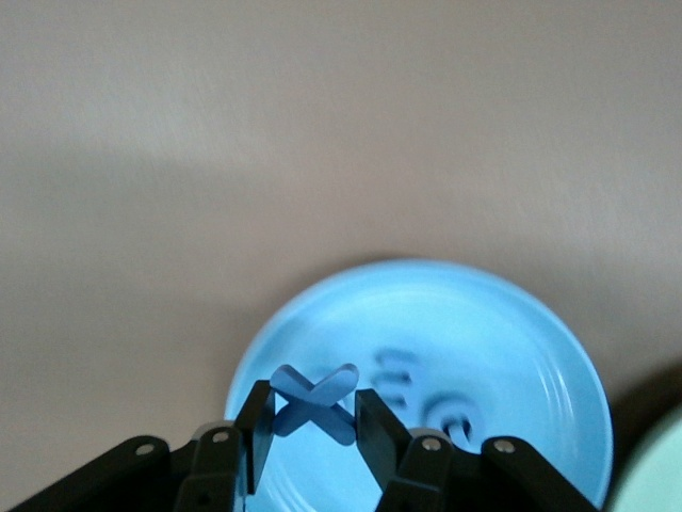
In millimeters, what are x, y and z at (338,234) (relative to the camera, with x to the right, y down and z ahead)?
(-3, -14, 217)

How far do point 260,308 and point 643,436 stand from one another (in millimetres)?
215

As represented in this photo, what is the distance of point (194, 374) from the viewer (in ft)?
0.807

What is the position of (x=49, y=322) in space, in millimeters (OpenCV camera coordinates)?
(-182, 38, 252)

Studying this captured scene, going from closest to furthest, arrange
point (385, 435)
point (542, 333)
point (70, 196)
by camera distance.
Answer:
point (385, 435) < point (542, 333) < point (70, 196)

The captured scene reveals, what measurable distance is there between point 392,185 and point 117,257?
0.163 meters

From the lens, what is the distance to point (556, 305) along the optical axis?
21.1 centimetres

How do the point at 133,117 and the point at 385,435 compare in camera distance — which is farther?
the point at 133,117

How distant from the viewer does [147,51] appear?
0.707 feet

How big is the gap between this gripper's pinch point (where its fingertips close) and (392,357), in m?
0.068

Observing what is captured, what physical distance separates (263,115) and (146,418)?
19.6 cm

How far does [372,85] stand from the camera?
8.01 inches

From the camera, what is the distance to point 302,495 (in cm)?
21.9

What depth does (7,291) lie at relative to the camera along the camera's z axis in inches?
9.96

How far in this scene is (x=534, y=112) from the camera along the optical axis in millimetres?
195

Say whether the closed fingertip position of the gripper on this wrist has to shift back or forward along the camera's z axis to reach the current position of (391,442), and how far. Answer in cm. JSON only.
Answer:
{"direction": "back", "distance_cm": 4.8}

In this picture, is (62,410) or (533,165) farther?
(62,410)

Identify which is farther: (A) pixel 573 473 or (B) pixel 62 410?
(B) pixel 62 410

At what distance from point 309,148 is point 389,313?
0.095 m

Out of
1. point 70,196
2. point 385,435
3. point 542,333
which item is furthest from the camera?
point 70,196

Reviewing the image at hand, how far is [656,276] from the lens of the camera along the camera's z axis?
0.202 meters

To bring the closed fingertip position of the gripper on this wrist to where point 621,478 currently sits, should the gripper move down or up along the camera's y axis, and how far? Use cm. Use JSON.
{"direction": "down", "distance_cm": 5.0}

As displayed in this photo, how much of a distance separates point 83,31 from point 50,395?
218mm

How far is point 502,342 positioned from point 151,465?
16.7 centimetres

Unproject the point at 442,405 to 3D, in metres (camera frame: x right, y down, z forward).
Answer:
(0.052, 0.077, 0.218)

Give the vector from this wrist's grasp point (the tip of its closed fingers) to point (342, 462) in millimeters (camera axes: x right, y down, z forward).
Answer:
(9, 48, 61)

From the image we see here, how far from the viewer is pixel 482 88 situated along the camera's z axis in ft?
0.645
